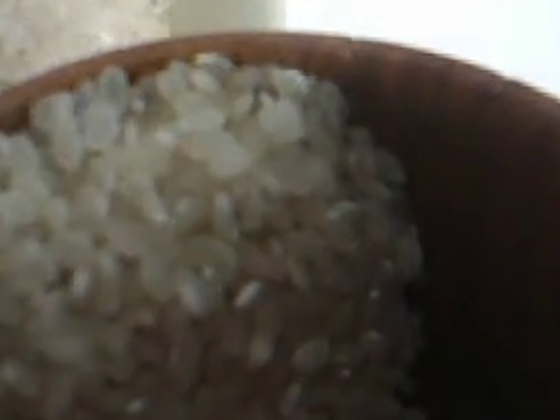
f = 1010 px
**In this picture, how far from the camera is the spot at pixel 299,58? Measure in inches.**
4.4 in

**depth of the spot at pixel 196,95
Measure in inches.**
4.2 in

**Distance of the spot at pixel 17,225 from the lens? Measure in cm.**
9.4 cm

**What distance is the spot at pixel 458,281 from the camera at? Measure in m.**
0.117 m

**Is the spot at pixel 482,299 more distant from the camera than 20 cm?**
No

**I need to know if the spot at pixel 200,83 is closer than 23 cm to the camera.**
Yes

